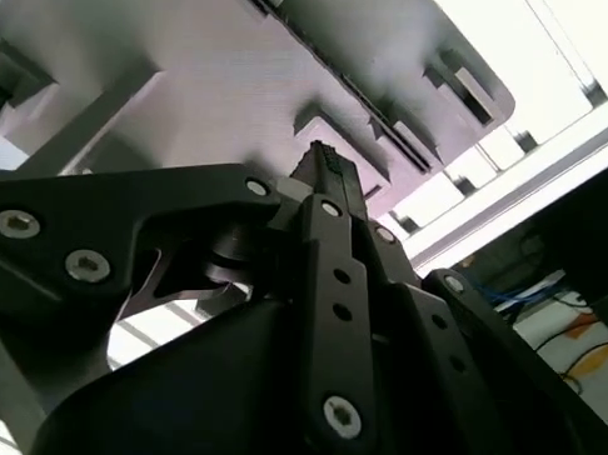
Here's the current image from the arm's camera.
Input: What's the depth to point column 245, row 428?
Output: 2.6 in
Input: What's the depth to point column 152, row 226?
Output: 3.7 in
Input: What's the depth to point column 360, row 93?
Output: 9.4 in
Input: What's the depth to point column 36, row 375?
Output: 2.7 in
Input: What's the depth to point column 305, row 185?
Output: 5.7 in
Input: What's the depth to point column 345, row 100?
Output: 9.8 in
